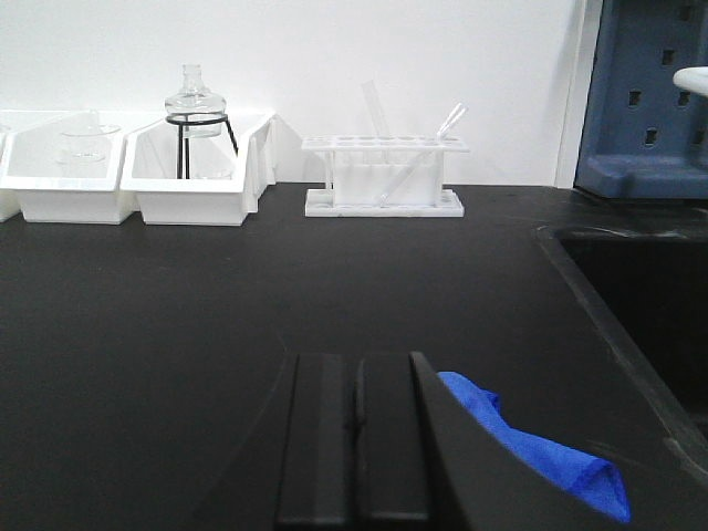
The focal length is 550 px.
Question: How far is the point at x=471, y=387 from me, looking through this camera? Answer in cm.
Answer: 34.6 cm.

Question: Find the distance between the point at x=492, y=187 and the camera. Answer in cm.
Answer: 86.4 cm.

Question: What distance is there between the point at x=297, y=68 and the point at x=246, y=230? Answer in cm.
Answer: 29.0 cm.

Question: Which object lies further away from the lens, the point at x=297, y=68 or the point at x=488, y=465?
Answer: The point at x=297, y=68.

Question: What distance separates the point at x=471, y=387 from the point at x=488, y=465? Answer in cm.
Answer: 28.3 cm.

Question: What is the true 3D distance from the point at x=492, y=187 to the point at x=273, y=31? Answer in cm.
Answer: 40.8 cm.

